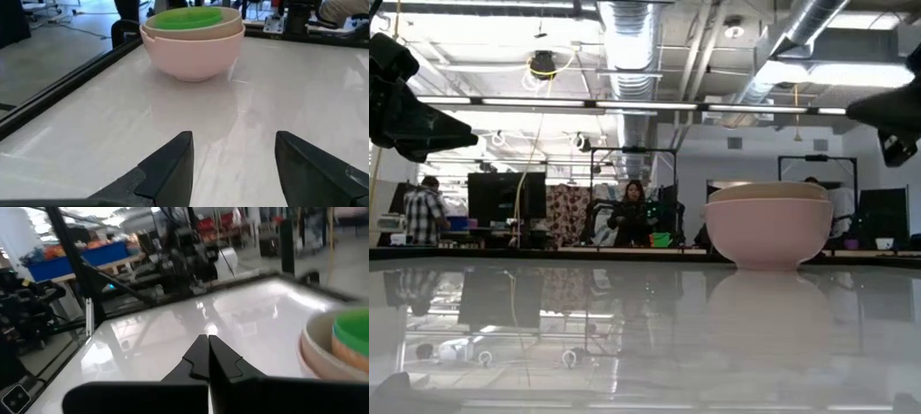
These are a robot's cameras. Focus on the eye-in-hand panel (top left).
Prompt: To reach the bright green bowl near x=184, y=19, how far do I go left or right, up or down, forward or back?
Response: I'd say 59mm left, 17mm up and 444mm forward.

